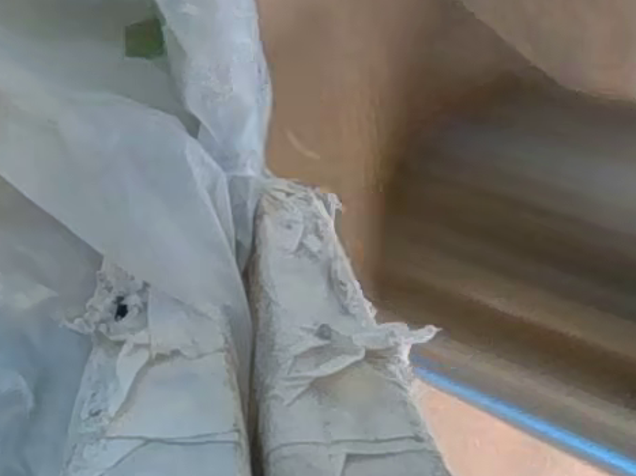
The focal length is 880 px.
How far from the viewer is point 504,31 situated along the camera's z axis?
1.970 ft

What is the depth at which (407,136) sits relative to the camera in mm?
574

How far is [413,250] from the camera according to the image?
60.0 centimetres

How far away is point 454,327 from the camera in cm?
58.7

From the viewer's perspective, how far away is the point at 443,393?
0.691 metres

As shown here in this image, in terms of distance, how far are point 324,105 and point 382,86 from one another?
4.3 cm

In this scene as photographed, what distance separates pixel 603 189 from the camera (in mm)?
530

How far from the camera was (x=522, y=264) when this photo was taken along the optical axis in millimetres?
548

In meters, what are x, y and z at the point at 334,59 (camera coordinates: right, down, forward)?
(0.007, -0.104, 0.527)

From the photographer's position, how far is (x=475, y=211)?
1.877ft

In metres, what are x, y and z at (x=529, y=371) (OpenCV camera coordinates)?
(0.120, 0.079, 0.552)

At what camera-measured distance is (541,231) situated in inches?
21.39

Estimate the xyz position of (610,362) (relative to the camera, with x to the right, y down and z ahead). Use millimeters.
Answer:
(152, 67, 508)
